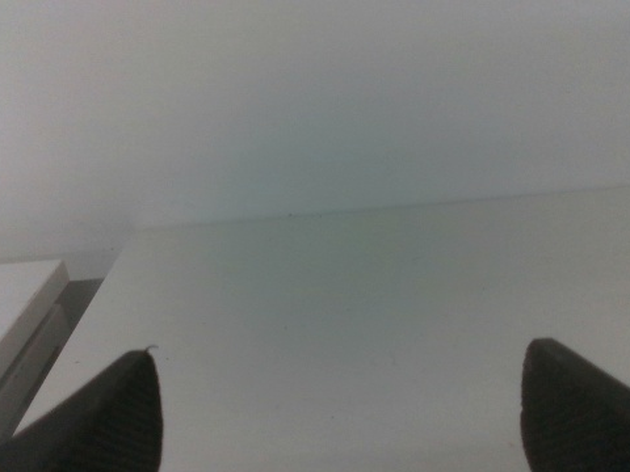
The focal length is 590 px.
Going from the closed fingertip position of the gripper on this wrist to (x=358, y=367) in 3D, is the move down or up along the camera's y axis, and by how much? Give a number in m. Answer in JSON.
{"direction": "down", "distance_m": 0.061}

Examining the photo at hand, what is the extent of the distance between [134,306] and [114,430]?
43.9 centimetres

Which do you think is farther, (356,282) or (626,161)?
(626,161)

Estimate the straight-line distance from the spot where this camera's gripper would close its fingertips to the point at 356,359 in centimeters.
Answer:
30.9

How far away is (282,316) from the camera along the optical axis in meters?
0.480

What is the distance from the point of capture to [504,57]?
1.897ft

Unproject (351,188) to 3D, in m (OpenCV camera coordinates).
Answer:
(0.039, -0.052, 0.638)

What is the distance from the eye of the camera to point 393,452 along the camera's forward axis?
1.128 ft

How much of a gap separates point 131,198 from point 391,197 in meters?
0.279

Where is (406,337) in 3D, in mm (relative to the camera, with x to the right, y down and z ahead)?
(68, 75, 439)

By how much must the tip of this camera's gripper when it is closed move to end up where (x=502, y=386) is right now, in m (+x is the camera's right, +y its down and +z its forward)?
(0.116, 0.066, 0.265)

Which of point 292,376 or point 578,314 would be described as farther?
point 578,314

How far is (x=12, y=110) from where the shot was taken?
1.944ft

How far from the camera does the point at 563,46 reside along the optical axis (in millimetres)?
575

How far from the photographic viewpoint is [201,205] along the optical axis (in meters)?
0.644

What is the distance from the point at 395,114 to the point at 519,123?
128mm

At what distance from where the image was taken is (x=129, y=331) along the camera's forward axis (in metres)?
0.482

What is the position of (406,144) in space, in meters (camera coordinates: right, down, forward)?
(0.095, -0.095, 0.617)

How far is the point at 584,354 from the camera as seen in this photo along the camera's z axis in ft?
1.323

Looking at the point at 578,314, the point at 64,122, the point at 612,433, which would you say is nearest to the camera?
the point at 612,433

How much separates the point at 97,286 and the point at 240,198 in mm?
171

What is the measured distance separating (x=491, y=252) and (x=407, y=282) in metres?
0.092

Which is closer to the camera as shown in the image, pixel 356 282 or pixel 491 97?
pixel 356 282

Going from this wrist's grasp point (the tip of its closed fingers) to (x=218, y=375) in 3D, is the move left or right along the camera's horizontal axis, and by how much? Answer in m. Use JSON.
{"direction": "left", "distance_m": 0.073}

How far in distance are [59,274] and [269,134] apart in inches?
9.99

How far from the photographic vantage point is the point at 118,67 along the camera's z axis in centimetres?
57.5

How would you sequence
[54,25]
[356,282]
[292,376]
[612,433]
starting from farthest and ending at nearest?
[54,25], [356,282], [292,376], [612,433]
